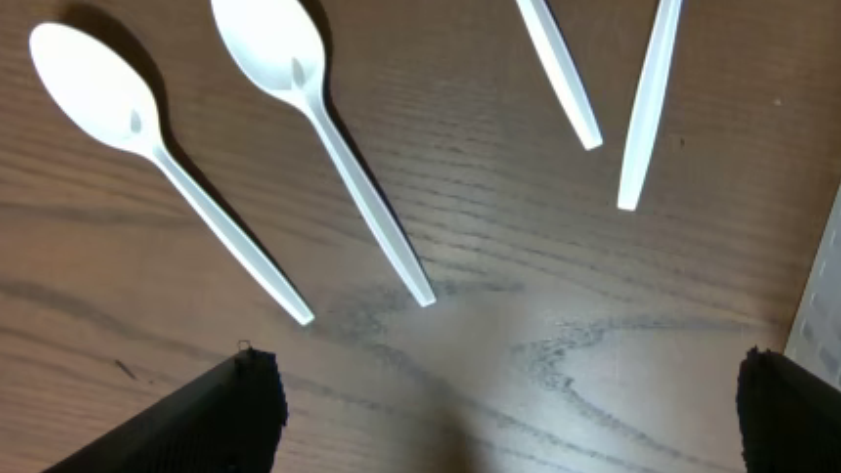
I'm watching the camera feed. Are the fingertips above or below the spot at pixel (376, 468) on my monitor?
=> above
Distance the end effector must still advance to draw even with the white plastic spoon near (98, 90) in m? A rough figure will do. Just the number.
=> 0.18
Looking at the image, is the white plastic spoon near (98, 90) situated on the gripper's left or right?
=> left
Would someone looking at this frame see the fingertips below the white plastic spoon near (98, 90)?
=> yes
